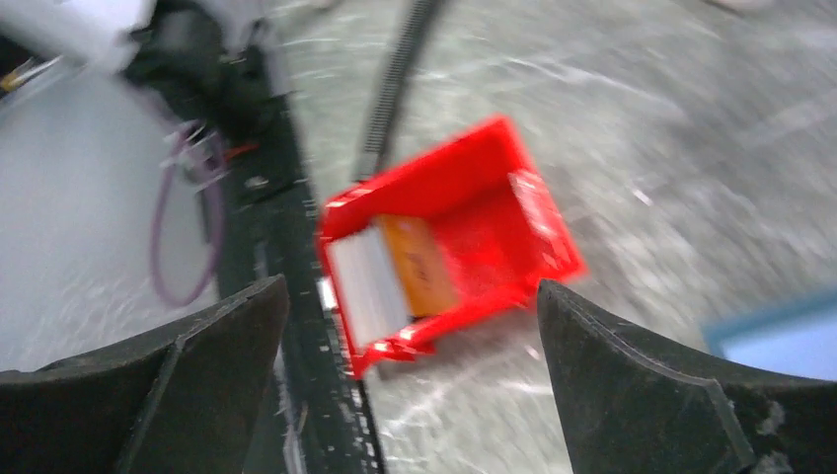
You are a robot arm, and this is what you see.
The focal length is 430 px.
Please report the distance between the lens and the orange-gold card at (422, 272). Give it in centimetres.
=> approx. 32.9 cm
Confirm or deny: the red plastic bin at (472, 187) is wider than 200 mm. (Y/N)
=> N
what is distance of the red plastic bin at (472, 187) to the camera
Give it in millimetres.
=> approx. 340 mm
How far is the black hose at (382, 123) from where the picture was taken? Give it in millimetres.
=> approx. 393 mm
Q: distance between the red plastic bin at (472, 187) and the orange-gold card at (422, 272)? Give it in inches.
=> approx. 3.1 in
